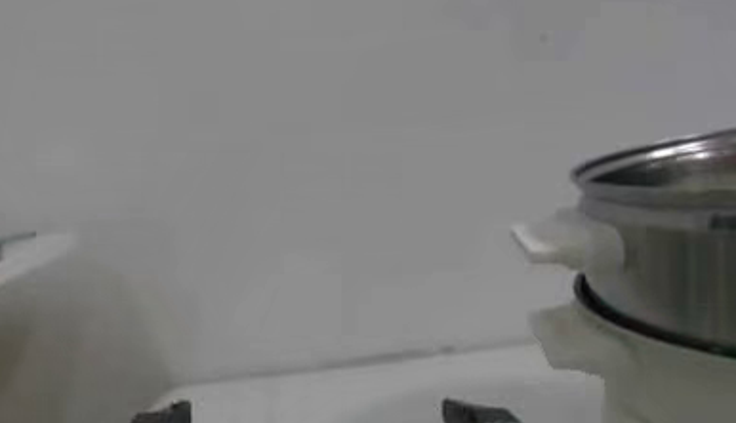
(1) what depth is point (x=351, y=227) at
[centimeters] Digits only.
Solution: 71.0
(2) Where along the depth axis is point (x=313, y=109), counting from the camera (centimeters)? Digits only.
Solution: 69.1
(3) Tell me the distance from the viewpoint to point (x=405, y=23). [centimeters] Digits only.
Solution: 67.8
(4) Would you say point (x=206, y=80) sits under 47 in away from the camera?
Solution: yes
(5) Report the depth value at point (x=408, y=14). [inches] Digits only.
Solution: 26.6
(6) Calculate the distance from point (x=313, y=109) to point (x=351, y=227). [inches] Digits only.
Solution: 5.4
